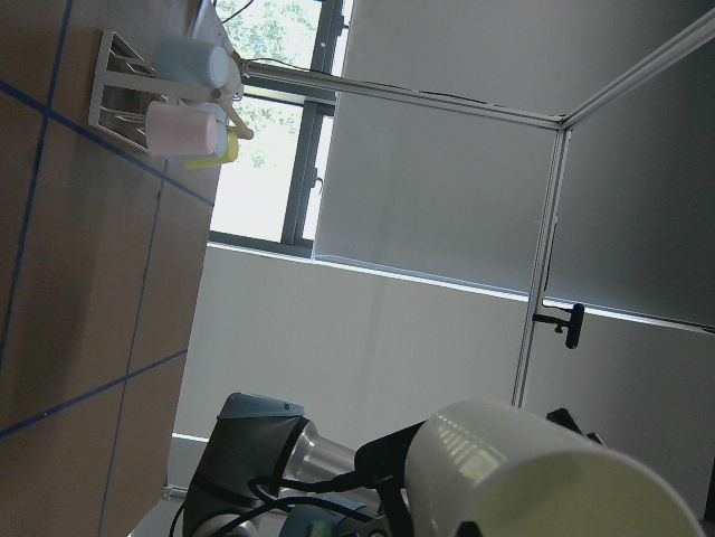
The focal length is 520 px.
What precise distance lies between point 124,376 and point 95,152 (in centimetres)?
45.5

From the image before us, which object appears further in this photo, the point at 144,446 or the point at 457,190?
the point at 457,190

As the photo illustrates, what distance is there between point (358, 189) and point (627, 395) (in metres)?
1.698

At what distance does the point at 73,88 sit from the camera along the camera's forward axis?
66.2 centimetres

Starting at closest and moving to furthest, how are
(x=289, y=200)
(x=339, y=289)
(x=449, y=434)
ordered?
(x=449, y=434) → (x=339, y=289) → (x=289, y=200)

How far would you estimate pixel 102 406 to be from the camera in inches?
36.33

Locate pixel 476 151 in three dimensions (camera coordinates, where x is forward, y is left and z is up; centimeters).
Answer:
(260.1, -59.3, 60.0)

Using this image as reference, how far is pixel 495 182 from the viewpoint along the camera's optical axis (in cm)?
261.1

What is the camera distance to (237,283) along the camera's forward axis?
2.491m

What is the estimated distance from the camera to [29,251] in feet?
2.074

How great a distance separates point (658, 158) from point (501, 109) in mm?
1702

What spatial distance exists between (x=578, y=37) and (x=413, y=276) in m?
1.472

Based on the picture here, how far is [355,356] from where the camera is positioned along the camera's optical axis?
2.515 m

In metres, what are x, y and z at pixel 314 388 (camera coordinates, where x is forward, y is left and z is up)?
(2.511, 0.211, -0.566)

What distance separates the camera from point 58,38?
0.616m

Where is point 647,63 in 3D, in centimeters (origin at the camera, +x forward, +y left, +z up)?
(102.1, -57.1, 41.1)

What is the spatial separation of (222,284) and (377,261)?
0.762 metres

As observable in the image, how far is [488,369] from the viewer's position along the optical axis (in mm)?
2550

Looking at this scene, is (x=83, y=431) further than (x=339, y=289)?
No

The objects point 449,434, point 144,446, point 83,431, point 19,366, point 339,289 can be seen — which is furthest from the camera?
point 339,289

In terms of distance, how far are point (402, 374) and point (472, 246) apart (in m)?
0.725

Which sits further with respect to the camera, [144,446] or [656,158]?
[656,158]

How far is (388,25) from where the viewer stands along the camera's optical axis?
2.599 metres
